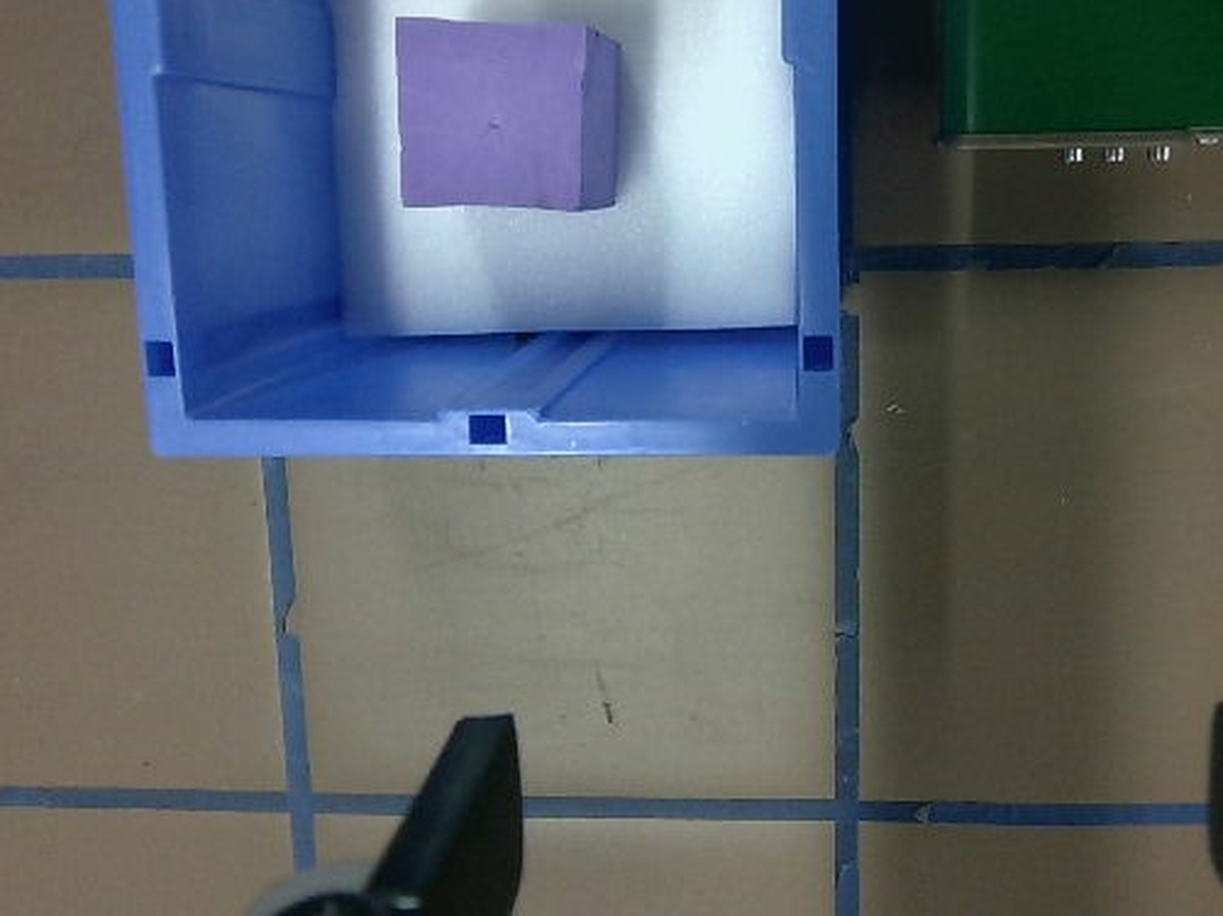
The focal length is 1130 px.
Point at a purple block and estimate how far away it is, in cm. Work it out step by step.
Location: (504, 103)
Edges: (400, 112), (617, 115)
Apparent span = √((617 − 400)² + (115 − 112)²) = 217 px
Actual span ≈ 7.1 cm
Distance from the camera = focal length × actual span ÷ apparent span = 1130 × 7.1 ÷ 217 = 37.0 cm
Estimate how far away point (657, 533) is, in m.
0.47
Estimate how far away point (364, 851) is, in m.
0.50
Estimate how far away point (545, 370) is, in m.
0.38
